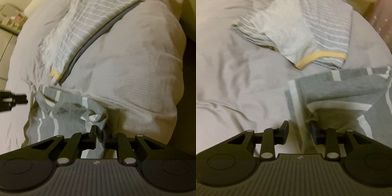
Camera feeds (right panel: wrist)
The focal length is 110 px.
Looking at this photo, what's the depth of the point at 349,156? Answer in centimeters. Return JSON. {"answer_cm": 5.4}
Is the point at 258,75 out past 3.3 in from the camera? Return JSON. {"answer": true}
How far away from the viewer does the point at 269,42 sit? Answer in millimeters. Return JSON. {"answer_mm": 204}
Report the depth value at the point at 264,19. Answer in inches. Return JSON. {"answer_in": 7.6}
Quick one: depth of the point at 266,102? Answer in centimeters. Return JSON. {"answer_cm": 18.5}
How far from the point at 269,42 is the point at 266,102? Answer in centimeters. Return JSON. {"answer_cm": 12.0}
